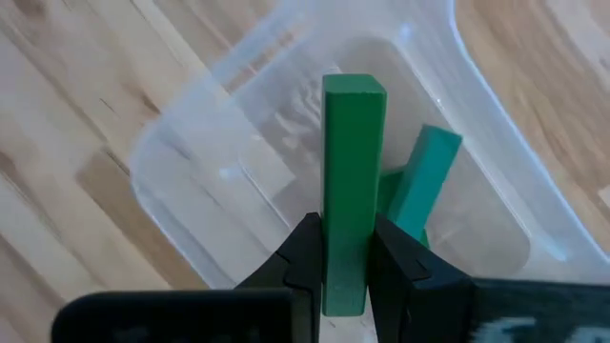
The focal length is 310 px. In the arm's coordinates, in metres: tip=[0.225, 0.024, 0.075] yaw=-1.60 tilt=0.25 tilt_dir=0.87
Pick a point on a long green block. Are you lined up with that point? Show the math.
Long green block: pixel (354, 181)
Spot straight below the gripper: (340, 225)
Gap right in the image: about 0.005 m
Gap up in the image: about 0.022 m
Image right, in the arm's axes = (cos(yaw), sin(yaw)) = (cos(-1.60), sin(-1.60)) = (-0.029, -1.000)
Image up, in the arm's axes = (-sin(yaw), cos(yaw)) = (1.000, -0.029)
Move = gap right * image right + gap up * image up = 0.005 * (-0.029, -1.000) + 0.022 * (1.000, -0.029) = (0.022, -0.006) m
Goal = tip + move = (0.225, 0.024) + (0.022, -0.006) = (0.247, 0.018) m
Length of the move = sqrt(0.022^2 + (-0.006)^2) = 0.023 m
Lined up (within 0.02 m)? 0.023 >= 0.02, so no
